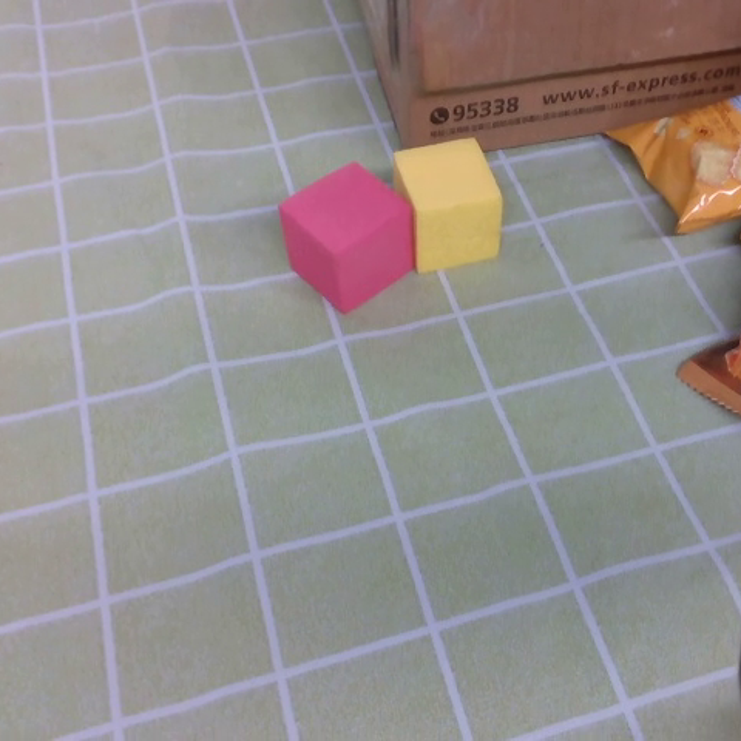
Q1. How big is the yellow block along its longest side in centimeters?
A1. approx. 5.0 cm

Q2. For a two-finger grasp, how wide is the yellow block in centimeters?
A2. approx. 3.5 cm

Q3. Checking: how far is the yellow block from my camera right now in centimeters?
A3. approx. 37.5 cm

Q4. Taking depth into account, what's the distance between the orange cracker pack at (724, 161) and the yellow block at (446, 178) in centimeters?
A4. approx. 12.2 cm

